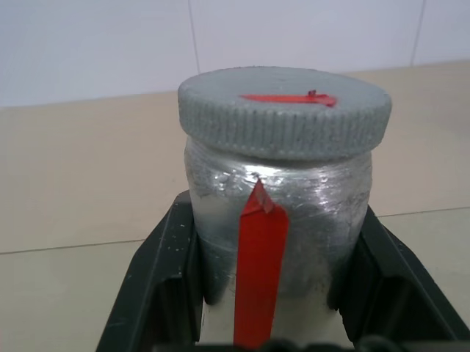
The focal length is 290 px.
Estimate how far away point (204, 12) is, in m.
0.499
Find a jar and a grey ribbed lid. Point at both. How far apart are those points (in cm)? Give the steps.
Jar: at (307, 150), depth ~ 5.3 cm
Grey ribbed lid: at (230, 122), depth ~ 5.4 cm
Offset across the image ~ 1.5 cm
Depth offset = 5.4 - 5.3 = 0.1 cm
Total distance = sqrt(offset across the image**2 + depth offset**2) = sqrt(1.5**2 + 0.1**2) = 1.5 cm
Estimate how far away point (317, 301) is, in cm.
6.6
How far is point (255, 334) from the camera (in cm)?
6.7
